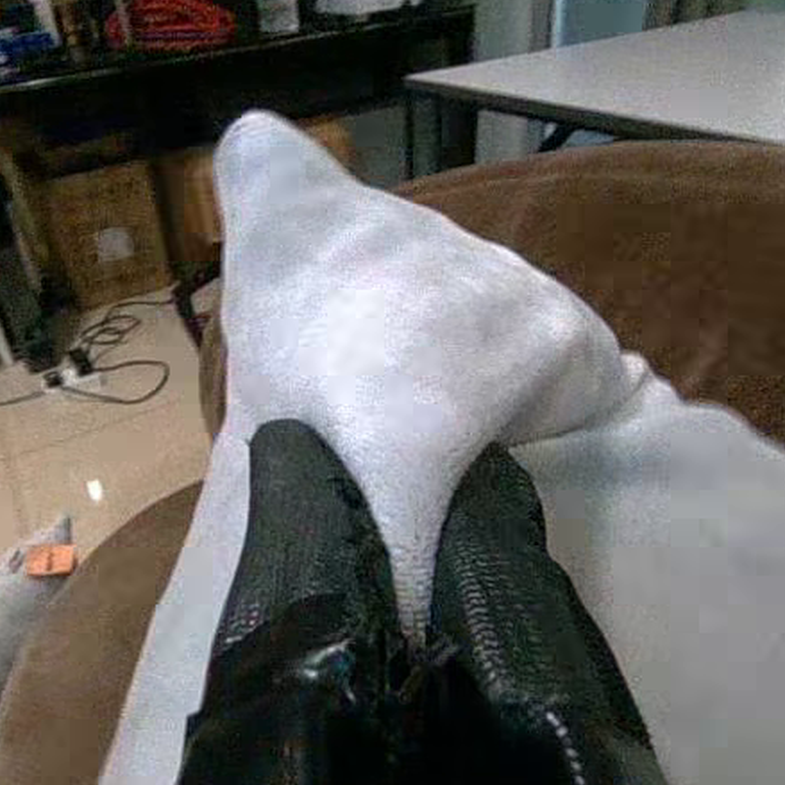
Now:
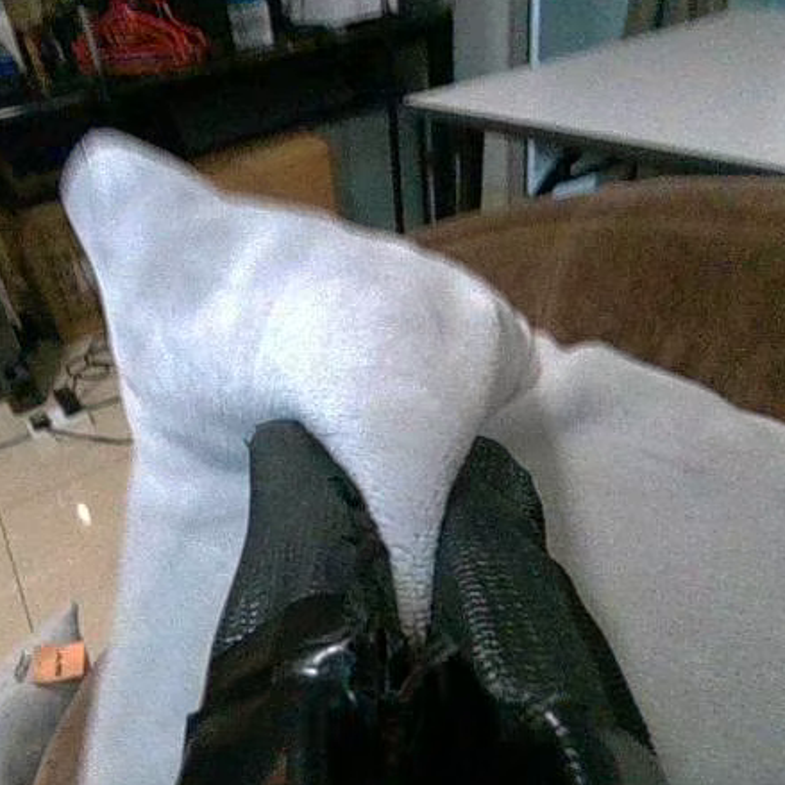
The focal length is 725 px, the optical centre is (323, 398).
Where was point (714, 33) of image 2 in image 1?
[710, 29]
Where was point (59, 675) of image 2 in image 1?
[50, 569]
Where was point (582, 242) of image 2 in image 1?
[544, 189]
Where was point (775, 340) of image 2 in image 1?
[699, 269]
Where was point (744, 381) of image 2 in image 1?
[672, 306]
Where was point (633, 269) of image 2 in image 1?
[587, 211]
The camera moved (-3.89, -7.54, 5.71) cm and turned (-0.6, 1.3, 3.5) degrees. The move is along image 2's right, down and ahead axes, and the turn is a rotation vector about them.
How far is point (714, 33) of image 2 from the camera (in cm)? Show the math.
In image 1: (710, 29)
Lens distortion: small
Corrected for the turn = (710, 29) rotated by (0.6, -1.3, -3.5) degrees = (668, 1)
Disparity in x = 668 - 714 = -46 px
Pixels from centre = 668 - 323 = 345 px
Depth = (focal length × move right - pixels from centre × move ahead) / disparity = (725 × (-3.89) - 345 × 5.71) / (-46) = (-2820.25 - 1969.95) / (-46) = -4790.2 / (-46) = 104.1 cm
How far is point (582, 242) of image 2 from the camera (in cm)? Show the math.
In image 1: (544, 189)
Lens distortion: small
Corrected for the turn = (544, 189) rotated by (0.6, -1.3, -3.5) degrees = (514, 170)
Disparity in y = 170 - 242 = -72 px
Pixels from centre = 170 - 398 = -228 px
Depth = (focal length × move down - pixels from centre × move ahead) / disparity = (725 × (-7.54) - (-228) × 5.71) / (-72) = (-5466.5 - (-1301.88)) / (-72) = -4164.62 / (-72) = 57.8 cm
